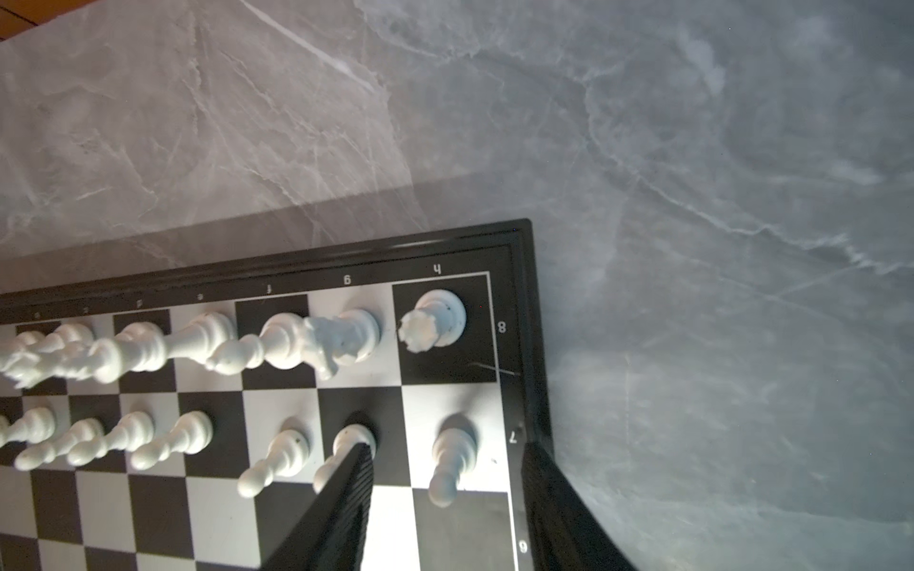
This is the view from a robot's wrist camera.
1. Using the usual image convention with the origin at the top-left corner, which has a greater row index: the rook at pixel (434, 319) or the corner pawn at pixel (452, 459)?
the corner pawn
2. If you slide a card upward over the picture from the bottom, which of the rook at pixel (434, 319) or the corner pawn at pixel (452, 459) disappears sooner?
the corner pawn
